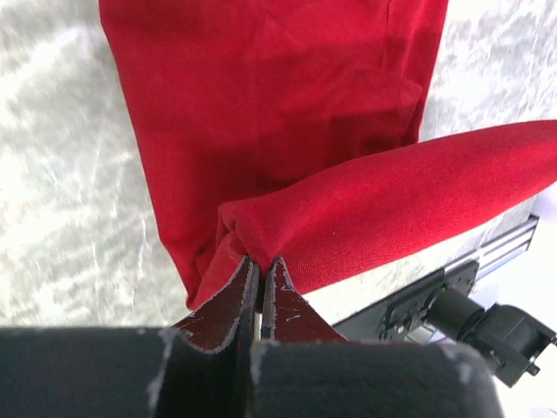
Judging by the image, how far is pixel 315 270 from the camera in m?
0.163

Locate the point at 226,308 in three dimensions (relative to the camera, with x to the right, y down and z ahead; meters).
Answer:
(-0.012, 0.024, 0.091)

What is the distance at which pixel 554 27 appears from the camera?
450mm

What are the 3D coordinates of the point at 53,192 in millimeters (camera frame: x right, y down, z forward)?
(-129, -9, 219)

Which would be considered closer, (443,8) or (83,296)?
(83,296)

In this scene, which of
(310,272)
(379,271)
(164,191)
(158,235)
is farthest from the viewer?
(379,271)

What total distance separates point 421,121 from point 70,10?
28.4 cm

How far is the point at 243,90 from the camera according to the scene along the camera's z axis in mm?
246

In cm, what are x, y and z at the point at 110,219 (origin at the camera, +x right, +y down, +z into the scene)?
(-10.7, 0.7, 24.4)

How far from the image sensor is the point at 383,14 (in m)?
0.287

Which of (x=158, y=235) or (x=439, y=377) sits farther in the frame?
(x=158, y=235)

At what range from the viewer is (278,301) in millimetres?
96

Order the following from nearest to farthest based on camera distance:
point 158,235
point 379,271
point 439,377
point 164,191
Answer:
point 439,377
point 164,191
point 158,235
point 379,271

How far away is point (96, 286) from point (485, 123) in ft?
1.451

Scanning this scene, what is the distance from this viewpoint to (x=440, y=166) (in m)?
0.190

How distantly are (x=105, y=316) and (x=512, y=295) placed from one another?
783mm

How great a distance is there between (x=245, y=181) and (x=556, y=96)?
502 millimetres

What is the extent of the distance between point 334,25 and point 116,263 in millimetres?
222

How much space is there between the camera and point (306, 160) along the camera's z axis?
29.2 cm

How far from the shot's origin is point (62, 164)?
216 millimetres

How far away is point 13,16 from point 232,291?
0.175 metres

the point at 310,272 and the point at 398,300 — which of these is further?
the point at 398,300

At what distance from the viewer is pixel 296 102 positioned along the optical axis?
27.4 cm
